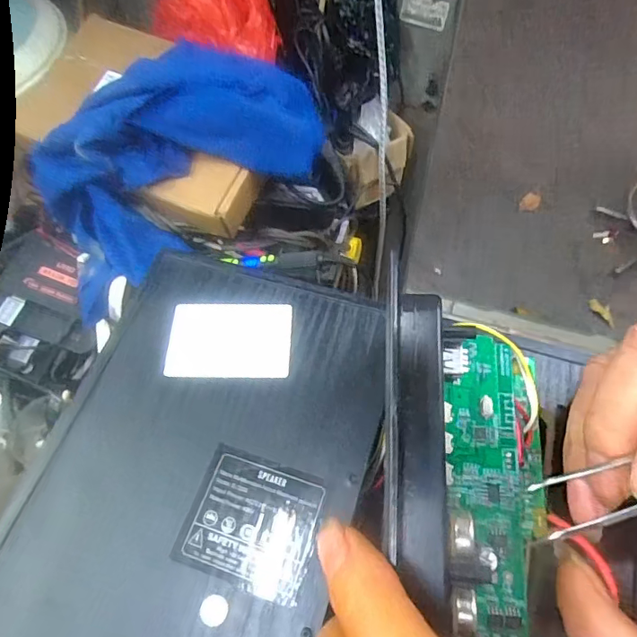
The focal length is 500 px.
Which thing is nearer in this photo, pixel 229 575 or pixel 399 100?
pixel 229 575

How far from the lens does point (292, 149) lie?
50.5 centimetres

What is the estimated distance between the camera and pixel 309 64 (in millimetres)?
585

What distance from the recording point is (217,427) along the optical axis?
22.8 cm

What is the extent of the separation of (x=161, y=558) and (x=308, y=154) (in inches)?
16.26

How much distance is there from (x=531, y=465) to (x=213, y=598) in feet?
0.435

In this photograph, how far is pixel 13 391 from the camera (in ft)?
1.625

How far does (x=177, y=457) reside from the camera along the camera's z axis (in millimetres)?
223

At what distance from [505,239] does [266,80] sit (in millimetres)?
1893

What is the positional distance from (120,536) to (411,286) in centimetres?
158.6

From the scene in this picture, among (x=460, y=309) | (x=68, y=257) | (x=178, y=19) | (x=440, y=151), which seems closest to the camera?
(x=68, y=257)

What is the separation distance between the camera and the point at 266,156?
19.59 inches

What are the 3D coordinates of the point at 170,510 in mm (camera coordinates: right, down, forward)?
(-62, 81, 212)

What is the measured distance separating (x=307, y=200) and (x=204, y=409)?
1.330ft

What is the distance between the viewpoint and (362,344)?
246 mm

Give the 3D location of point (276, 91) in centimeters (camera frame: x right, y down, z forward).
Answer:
(-4.2, -22.9, 50.9)

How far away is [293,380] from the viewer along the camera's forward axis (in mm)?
238

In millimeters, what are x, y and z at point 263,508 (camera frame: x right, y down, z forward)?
(-23, 79, 211)

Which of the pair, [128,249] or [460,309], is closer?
[128,249]

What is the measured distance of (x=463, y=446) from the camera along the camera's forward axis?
177 millimetres

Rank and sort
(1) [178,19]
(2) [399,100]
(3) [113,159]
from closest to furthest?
1. (3) [113,159]
2. (1) [178,19]
3. (2) [399,100]

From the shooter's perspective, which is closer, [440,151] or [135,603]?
[135,603]

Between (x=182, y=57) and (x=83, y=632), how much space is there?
49.1 cm
